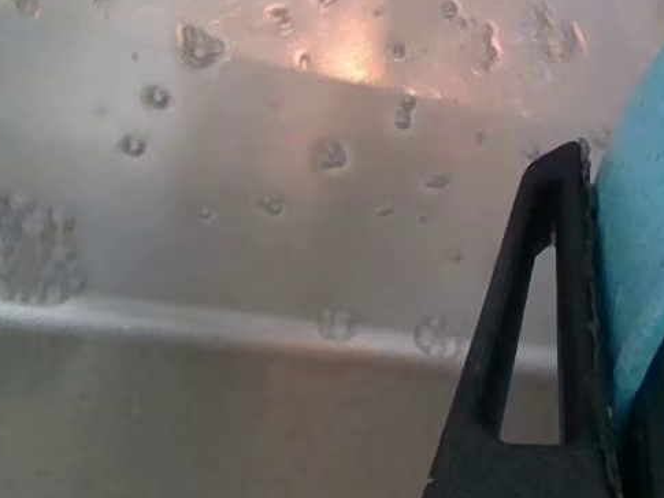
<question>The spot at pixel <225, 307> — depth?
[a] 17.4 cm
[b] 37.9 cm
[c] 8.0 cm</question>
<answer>[b]</answer>
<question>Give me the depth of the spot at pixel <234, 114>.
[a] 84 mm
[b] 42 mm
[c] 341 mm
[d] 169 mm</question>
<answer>[c]</answer>
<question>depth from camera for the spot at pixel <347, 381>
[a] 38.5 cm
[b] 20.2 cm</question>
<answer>[a]</answer>
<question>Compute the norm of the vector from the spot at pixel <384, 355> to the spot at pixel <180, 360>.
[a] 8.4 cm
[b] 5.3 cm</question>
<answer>[a]</answer>
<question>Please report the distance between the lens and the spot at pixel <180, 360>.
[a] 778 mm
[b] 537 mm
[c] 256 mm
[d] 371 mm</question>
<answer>[d]</answer>
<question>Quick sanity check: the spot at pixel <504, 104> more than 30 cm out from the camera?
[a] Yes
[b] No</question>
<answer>[a]</answer>
